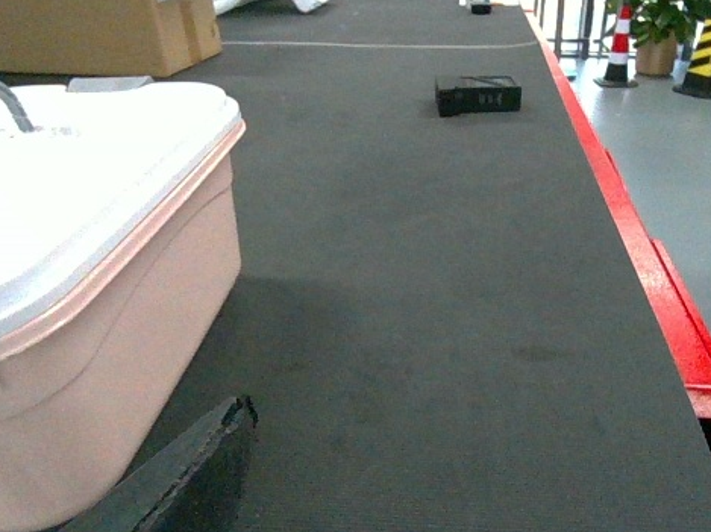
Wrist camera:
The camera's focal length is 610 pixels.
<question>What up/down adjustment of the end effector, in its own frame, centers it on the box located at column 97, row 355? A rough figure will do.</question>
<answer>Down: 4 inches</answer>
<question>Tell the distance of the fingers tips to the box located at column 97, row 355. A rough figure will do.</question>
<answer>Around 10 inches</answer>
